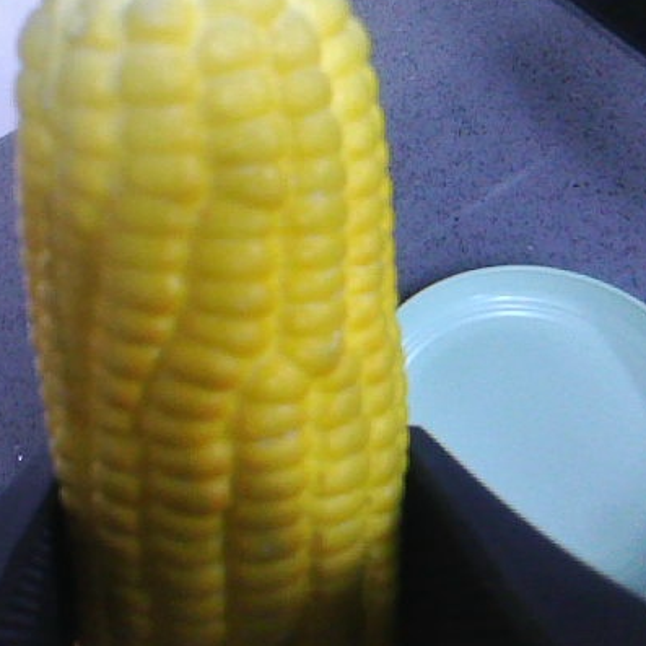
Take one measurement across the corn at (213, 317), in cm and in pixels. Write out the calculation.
Real span: about 4.4 cm
Edges: (32, 331), (394, 304)
Apparent span = sqrt((394 - 32)^2 + (331 - 304)^2) = 363 px
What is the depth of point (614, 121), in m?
0.54
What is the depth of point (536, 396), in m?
0.44
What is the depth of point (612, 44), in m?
0.57
